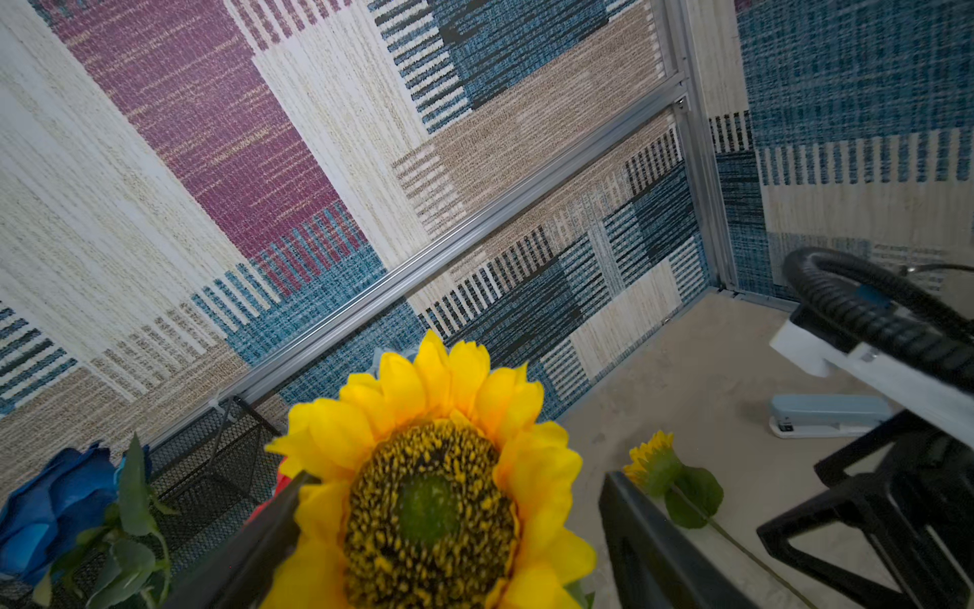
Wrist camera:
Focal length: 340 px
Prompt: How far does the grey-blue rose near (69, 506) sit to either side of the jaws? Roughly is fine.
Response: Maybe 22 cm left.

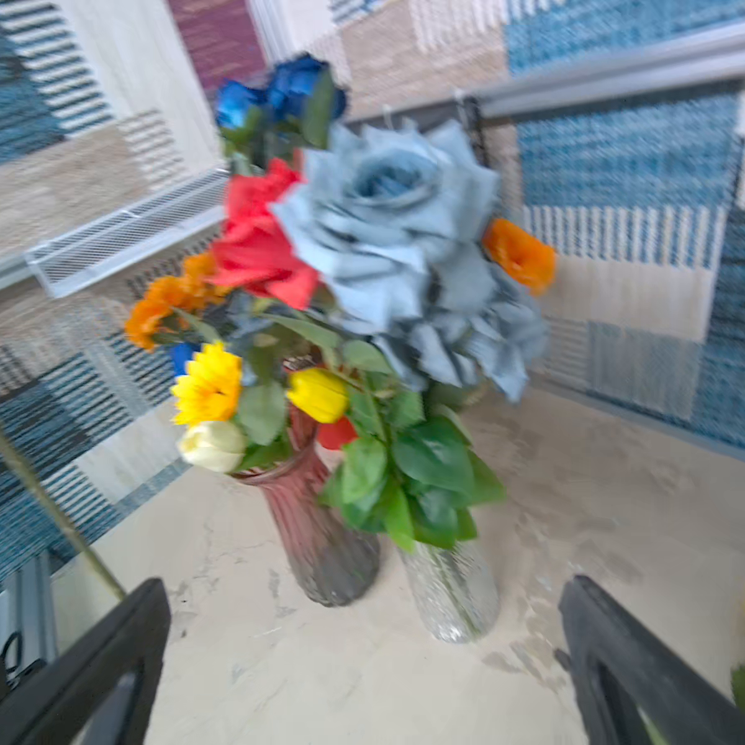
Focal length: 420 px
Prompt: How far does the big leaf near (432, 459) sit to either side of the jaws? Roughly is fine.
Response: Maybe 4 cm right.

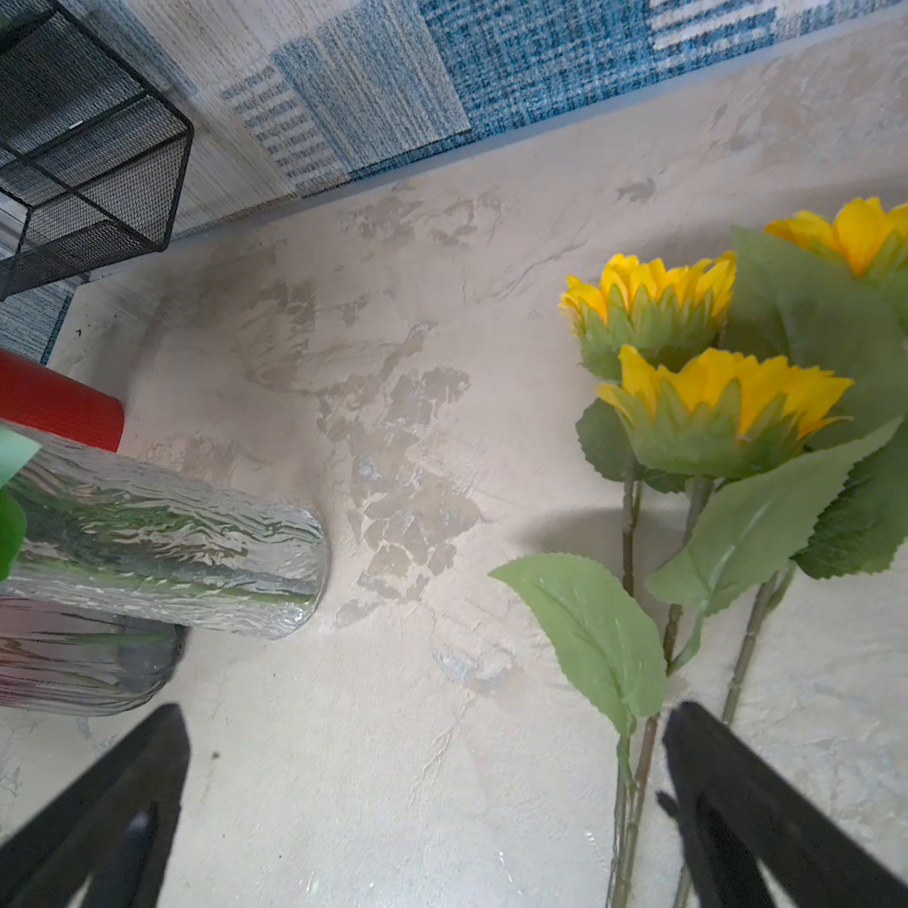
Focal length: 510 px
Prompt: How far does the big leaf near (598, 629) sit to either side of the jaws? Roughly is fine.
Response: Maybe 7 cm right.

